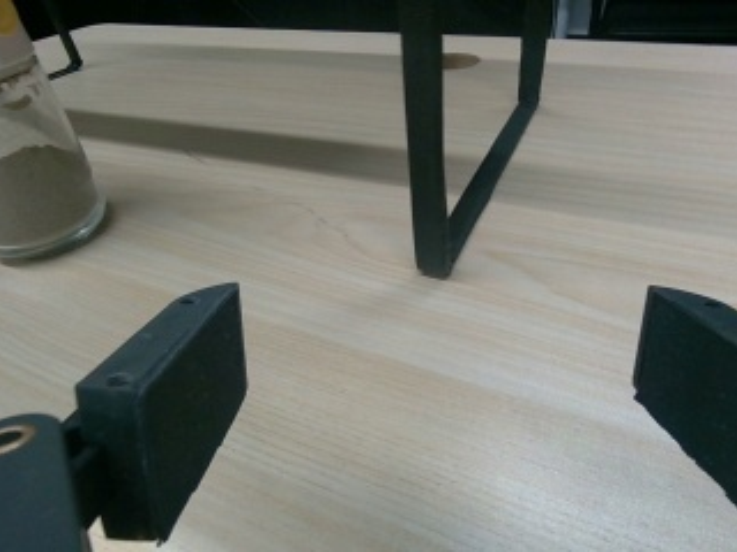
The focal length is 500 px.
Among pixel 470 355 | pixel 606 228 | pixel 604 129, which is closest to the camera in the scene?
pixel 470 355

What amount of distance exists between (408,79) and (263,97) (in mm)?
213

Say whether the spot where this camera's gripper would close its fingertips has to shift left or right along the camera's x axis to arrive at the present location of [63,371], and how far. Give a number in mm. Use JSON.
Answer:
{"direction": "left", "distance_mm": 96}

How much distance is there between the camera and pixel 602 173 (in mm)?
192

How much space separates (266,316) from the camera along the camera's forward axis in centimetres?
14.5

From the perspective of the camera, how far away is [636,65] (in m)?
0.29

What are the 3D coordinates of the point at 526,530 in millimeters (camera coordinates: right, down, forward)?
(29, 47, 91)

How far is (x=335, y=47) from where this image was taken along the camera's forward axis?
0.39m

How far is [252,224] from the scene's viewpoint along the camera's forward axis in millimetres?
188

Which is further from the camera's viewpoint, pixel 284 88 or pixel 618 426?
pixel 284 88

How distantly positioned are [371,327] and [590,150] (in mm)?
136

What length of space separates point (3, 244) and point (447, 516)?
0.17m

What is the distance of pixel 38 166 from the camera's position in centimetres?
16.7

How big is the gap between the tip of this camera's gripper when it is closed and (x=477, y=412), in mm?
25

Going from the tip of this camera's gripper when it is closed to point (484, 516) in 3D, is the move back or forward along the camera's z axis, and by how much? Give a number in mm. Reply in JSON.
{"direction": "back", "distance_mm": 18}

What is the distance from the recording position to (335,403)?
0.389ft

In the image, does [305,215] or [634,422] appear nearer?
[634,422]

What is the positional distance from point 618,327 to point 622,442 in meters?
0.04

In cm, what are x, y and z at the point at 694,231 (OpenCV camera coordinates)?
(10.6, -1.5, 15.7)

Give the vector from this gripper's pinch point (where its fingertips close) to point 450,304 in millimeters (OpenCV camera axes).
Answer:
(9, 0, 30)

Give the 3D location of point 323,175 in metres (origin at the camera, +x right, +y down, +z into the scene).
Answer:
(-0.019, -0.042, 0.213)

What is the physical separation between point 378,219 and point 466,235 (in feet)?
0.11

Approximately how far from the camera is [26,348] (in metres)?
0.14

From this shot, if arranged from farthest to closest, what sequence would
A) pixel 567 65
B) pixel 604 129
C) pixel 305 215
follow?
pixel 567 65
pixel 604 129
pixel 305 215

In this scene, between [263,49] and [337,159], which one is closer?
[337,159]

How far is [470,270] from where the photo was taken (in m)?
0.15

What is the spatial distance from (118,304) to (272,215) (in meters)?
0.06
